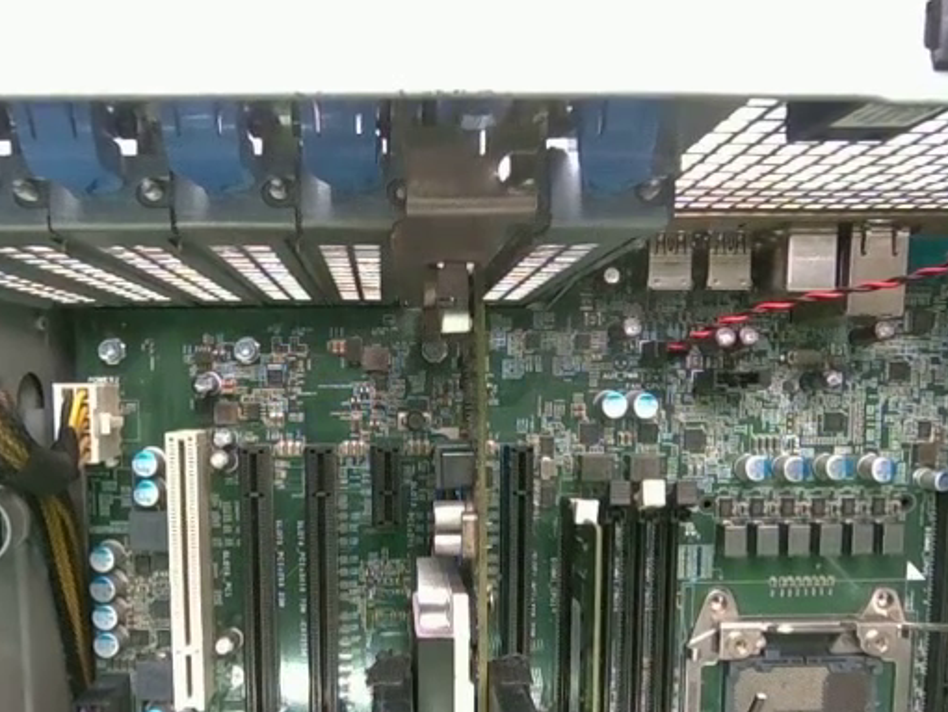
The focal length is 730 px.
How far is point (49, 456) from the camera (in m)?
0.172
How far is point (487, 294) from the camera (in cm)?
20.2
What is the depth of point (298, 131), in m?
0.108
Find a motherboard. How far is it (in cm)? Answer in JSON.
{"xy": [714, 566], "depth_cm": 23.8}
